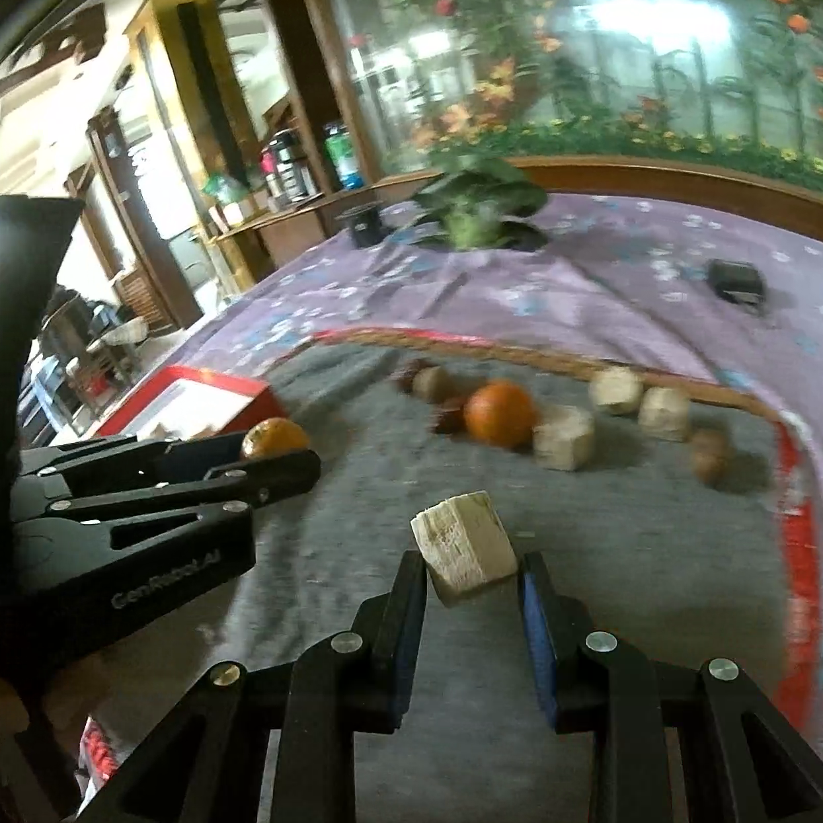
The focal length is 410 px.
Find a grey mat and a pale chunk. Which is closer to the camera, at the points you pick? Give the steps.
Grey mat: pixel (626, 553), depth ≈ 15.9 cm
Pale chunk: pixel (463, 547), depth ≈ 11.0 cm
Compare the depths: 11.0 < 15.9
Answer: pale chunk
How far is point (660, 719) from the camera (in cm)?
5.4
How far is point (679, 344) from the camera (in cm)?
23.5
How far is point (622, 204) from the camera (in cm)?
47.7
